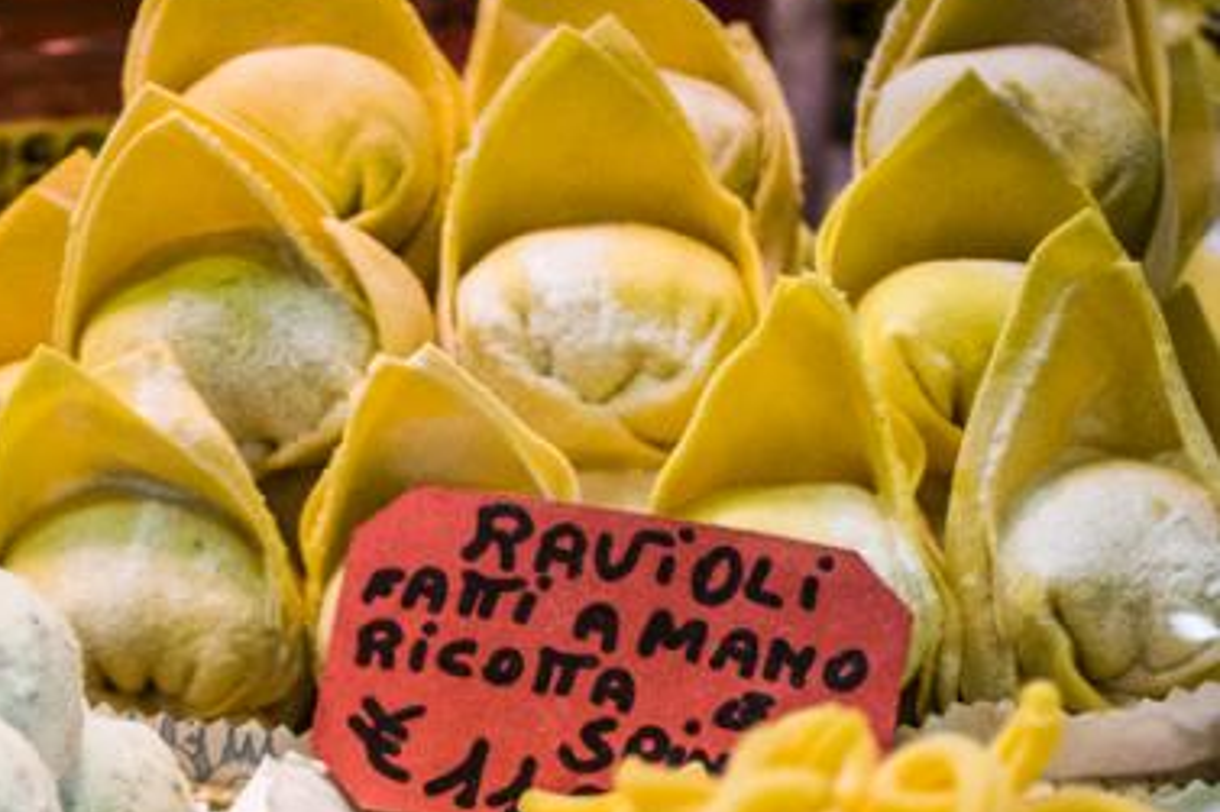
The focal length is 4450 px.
Could a parallel gripper set to 1 inch close around the handmade ravioli @ (593, 253)?
=> No
I'd like the real length of the handmade ravioli @ (593, 253), please.
=> 3.1 inches
Measure longest side of the small price card @ (580, 651).
=> 3.9 inches
